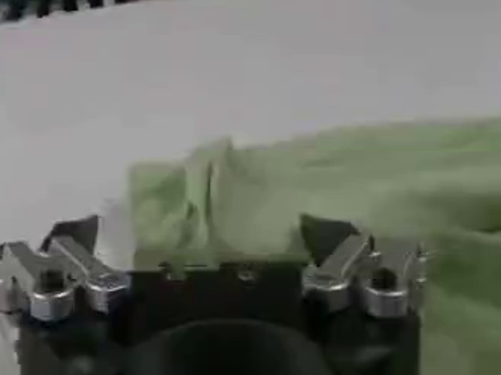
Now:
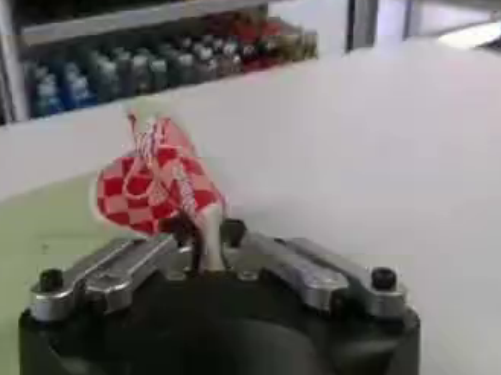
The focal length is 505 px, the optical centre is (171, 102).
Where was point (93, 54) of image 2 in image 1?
out of view
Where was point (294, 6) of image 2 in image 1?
out of view
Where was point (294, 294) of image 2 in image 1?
on the gripper
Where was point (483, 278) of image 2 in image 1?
out of view
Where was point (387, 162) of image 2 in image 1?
out of view
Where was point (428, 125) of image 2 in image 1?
out of view
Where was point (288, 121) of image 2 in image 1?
out of view
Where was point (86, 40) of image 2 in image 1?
out of view
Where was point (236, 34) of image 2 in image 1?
out of view
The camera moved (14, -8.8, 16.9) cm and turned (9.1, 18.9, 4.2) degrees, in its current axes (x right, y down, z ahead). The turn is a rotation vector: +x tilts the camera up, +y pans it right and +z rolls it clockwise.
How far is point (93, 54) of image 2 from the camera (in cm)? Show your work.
Same point in image 1: out of view, so can't triangulate
Estimated depth ≈ 136.5 cm
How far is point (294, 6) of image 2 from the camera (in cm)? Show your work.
Same point in image 1: out of view, so can't triangulate
Estimated depth ≈ 218.0 cm
